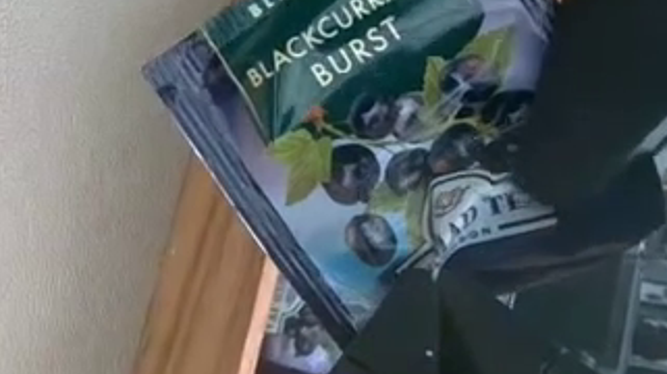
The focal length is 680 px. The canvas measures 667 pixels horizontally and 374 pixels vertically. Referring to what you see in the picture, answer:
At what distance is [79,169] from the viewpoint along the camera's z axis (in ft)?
0.734

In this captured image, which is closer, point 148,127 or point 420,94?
point 420,94

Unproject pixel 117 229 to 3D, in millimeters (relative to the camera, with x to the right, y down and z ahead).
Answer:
(-74, 15, 238)

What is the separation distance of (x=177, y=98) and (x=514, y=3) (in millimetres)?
59

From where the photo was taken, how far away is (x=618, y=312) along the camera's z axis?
7.257 feet

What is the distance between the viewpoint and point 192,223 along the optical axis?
254mm

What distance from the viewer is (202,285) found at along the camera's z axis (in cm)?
24.3

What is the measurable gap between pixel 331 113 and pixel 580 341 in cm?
234.2

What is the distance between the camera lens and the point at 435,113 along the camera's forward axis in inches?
4.31

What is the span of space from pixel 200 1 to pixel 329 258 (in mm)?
173

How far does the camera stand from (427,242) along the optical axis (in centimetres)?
11.0

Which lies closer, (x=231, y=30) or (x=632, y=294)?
(x=231, y=30)

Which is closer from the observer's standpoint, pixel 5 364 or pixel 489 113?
pixel 489 113

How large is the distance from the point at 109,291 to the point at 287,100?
5.93 inches

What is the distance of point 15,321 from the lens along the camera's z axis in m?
0.210

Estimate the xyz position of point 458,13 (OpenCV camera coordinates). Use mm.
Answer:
(20, -28, 109)

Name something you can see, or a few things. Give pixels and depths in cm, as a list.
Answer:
- dark Blackcurrant Burst packet (354, 77): 11.2 cm

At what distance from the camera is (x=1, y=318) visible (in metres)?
0.207
